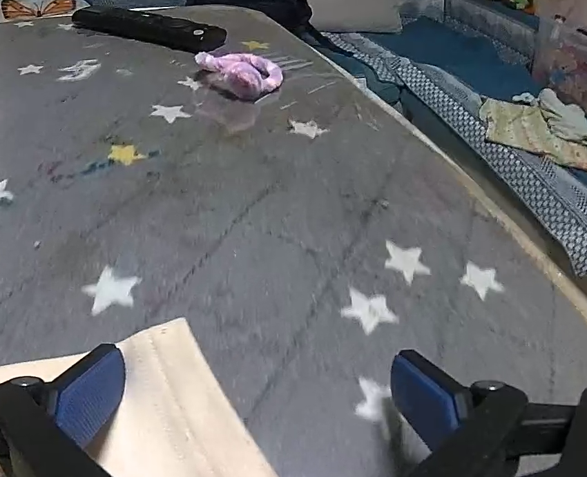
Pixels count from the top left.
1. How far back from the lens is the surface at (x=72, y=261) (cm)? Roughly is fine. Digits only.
20
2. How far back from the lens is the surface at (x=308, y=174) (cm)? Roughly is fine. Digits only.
28
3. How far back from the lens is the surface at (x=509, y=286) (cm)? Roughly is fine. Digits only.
23
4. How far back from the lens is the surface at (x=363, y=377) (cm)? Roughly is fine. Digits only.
18
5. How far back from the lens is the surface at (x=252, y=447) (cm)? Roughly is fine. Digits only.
15
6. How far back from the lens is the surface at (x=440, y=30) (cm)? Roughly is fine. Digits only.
192
